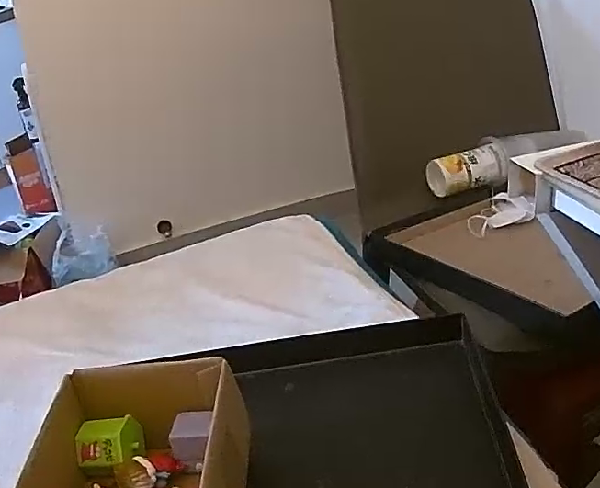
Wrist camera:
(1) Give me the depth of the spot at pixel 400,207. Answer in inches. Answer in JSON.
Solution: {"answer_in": 43}
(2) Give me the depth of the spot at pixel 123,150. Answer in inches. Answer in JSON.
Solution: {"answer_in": 72}
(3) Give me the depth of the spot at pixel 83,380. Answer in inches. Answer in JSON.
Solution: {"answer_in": 23}
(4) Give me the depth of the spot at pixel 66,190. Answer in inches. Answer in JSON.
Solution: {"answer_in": 71}
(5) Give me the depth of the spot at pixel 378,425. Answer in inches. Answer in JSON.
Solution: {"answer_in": 24}
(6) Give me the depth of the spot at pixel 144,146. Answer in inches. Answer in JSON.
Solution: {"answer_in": 73}
